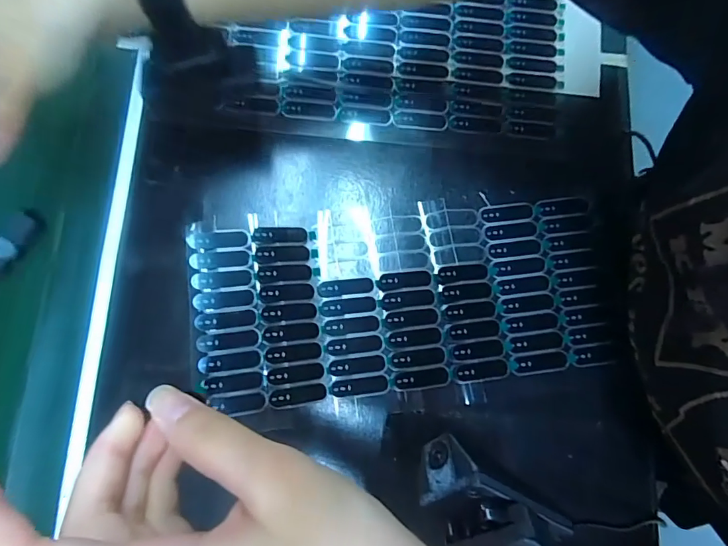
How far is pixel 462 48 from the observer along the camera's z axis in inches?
13.63

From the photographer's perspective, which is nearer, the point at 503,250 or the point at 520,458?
the point at 520,458

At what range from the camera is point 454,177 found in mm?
331

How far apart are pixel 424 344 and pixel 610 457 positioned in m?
0.139

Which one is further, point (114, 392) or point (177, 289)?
point (177, 289)

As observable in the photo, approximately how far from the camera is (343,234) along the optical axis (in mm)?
311

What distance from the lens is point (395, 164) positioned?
1.073 ft

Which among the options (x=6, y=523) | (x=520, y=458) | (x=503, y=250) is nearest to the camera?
(x=6, y=523)

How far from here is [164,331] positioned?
0.946 feet

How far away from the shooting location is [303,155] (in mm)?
320

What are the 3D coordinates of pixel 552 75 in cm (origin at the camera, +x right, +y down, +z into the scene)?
(14.2, -15.1, 35.1)

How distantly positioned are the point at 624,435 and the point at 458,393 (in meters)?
0.114

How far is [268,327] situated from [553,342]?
7.56 inches

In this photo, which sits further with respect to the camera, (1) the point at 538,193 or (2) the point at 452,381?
(1) the point at 538,193

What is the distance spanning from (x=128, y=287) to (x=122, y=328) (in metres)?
0.027

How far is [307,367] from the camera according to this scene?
0.285 meters

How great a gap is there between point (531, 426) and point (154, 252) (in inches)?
10.88

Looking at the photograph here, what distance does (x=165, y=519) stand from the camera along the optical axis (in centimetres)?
15.1

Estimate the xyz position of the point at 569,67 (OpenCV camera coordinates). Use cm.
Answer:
(15.6, -15.7, 35.2)

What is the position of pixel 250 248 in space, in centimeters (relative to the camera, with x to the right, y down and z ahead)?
(-7.7, -1.7, 29.2)

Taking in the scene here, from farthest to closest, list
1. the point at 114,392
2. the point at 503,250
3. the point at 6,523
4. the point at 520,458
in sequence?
the point at 503,250 > the point at 520,458 > the point at 114,392 > the point at 6,523

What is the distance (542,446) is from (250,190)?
10.21 inches

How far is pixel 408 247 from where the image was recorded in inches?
12.36
